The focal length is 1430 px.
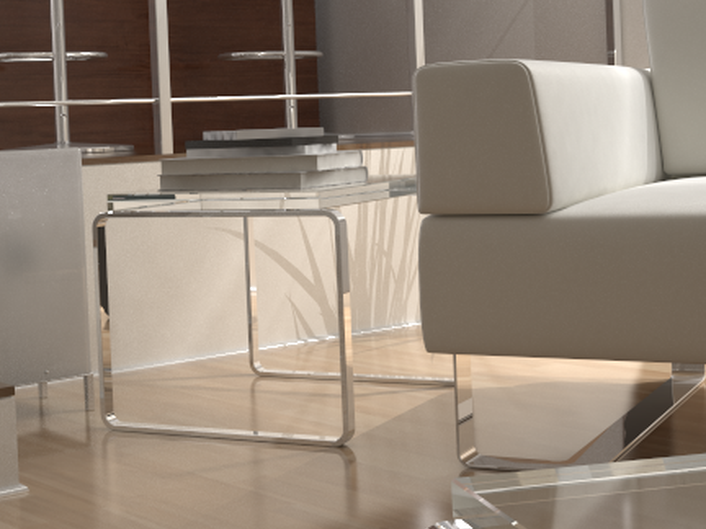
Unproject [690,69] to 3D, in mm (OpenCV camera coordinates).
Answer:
(555, -324, 2376)

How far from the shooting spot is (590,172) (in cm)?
201

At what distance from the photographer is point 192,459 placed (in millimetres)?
2197

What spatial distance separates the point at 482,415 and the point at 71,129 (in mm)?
2262

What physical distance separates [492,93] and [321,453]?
660 mm

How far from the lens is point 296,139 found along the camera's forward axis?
2346mm

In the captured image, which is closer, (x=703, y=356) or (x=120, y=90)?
(x=703, y=356)

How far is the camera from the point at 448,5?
14.9ft

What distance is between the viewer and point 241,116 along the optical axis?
15.5ft

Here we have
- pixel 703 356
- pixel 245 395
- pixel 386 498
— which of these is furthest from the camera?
pixel 245 395

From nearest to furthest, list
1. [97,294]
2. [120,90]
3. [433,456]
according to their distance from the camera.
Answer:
[433,456] → [97,294] → [120,90]

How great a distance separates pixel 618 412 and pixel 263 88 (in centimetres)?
260

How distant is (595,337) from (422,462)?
0.41 metres

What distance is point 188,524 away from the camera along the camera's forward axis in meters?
1.84

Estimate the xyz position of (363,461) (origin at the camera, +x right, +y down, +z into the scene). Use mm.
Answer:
(14, 290, 2154)

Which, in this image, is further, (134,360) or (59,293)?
(134,360)

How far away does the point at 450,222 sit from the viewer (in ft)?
6.30

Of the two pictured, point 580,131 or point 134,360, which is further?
point 134,360

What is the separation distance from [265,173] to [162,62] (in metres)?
0.82

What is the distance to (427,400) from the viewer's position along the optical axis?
2592 millimetres

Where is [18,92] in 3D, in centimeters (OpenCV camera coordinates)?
(-100, -51, 420)

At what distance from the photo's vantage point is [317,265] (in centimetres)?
333

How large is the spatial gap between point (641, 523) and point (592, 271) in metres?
0.95
